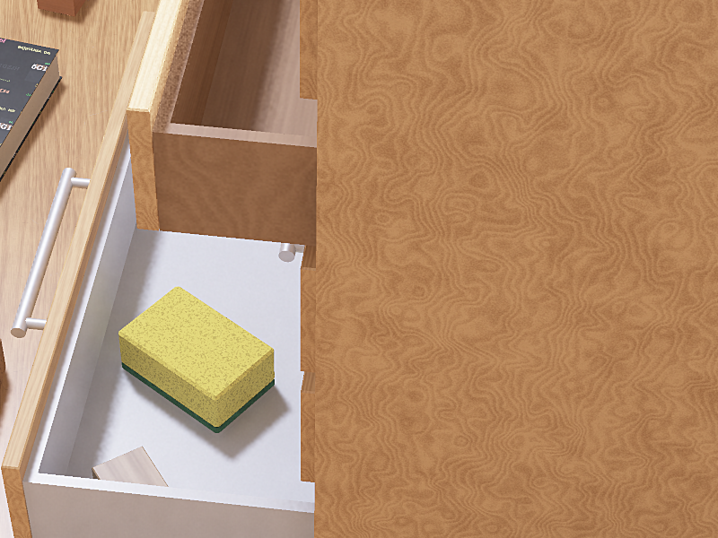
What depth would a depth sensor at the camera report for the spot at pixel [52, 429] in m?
About 1.25 m.
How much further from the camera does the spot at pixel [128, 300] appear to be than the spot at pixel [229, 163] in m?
About 0.43 m.
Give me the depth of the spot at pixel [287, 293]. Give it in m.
About 1.43 m.
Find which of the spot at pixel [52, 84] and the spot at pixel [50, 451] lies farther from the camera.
The spot at pixel [52, 84].
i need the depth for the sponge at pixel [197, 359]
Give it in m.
About 1.33 m.
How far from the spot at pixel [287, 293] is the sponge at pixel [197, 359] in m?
About 0.12 m.
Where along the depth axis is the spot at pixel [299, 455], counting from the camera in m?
About 1.32 m.
